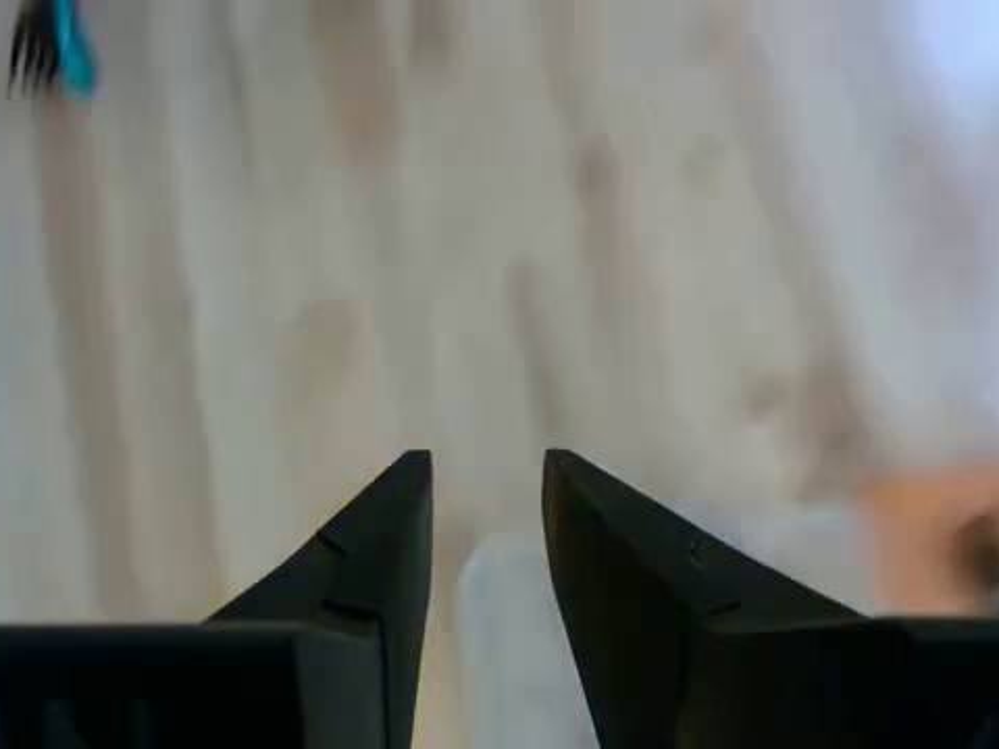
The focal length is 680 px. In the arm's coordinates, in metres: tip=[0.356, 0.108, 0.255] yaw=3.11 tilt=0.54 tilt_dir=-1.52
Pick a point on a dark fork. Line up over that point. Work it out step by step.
Dark fork: pixel (36, 61)
Going straight down, the gripper lands at: (482, 493)
Offset right in the image ≈ -0.260 m
Offset up in the image ≈ 0.247 m
Image right, in the arm's axes = (cos(yaw), sin(yaw)) = (cos(3.11), sin(3.11)) = (-1.000, 0.032)
Image up, in the arm's axes = (-sin(yaw), cos(yaw)) = (-0.032, -1.000)
Move = offset right × image right + offset up × image up = -0.260 × (-1.000, 0.032) + 0.247 × (-0.032, -1.000) = (0.252, -0.255) m
New position = tip + move = (0.356, 0.108) + (0.252, -0.255) = (0.608, -0.147) m
Length of the move = √(0.252² + (-0.255)²) = 0.359 m
Lined up before moving (within 0.02 m)? 0.359 ≥ 0.02, so no
